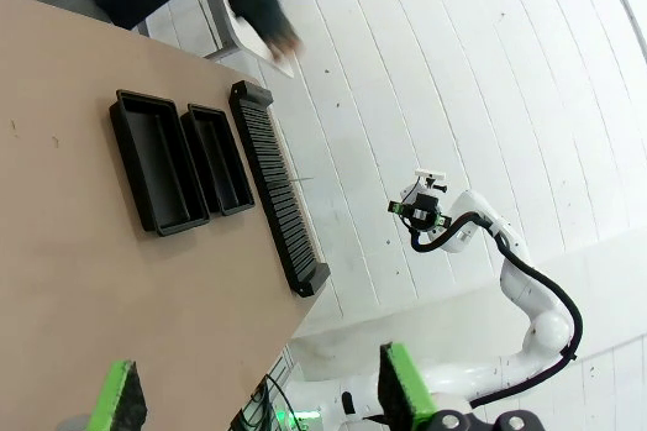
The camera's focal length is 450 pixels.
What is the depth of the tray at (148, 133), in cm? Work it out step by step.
Physical span ≈ 18.9 cm
Opposite edges: (137, 93), (179, 232)
Span in pixels = √((179 − 137)² + (232 − 93)²) = 145 px
Distance from the camera = focal length × physical span / span in pixels = 450 × 18.9 / 145 = 58.7 cm
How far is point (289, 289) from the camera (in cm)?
93.3
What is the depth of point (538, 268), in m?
1.813
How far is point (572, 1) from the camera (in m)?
1.602
